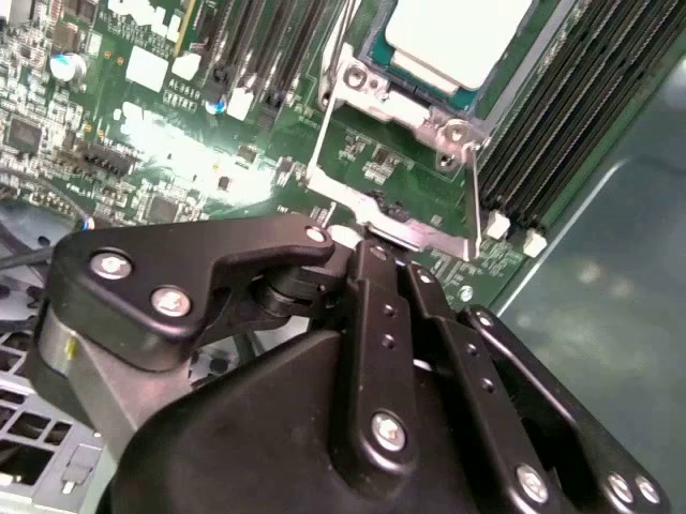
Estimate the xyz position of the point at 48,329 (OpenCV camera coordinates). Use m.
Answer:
(-0.051, 0.013, 0.073)

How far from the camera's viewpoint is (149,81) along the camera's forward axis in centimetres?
16.1

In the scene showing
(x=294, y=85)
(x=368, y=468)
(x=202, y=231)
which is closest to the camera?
(x=368, y=468)

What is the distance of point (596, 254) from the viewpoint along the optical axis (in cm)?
17.2

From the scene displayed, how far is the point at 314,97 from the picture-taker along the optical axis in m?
0.168

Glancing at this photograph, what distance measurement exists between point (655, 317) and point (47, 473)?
22.2 cm

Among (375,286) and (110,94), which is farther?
(110,94)

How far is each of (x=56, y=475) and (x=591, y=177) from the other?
9.80 inches

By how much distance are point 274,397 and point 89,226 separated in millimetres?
138

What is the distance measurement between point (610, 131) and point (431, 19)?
93mm

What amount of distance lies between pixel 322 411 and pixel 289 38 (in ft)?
0.448

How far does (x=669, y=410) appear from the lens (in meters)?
0.122

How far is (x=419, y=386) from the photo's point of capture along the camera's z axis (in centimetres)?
8.8

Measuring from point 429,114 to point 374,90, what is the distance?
24 millimetres

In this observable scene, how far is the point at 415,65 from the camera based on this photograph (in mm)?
158

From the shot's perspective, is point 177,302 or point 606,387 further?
point 606,387

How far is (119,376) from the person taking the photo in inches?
2.65

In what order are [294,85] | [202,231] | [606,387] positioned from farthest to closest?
1. [294,85]
2. [606,387]
3. [202,231]

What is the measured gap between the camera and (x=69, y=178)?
176 millimetres

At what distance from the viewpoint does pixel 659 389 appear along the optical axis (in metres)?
0.128

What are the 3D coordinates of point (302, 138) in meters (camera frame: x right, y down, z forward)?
(-0.016, -0.048, 0.175)

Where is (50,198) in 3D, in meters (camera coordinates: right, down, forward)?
(-0.124, -0.024, 0.180)

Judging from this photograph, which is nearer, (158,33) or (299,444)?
(299,444)
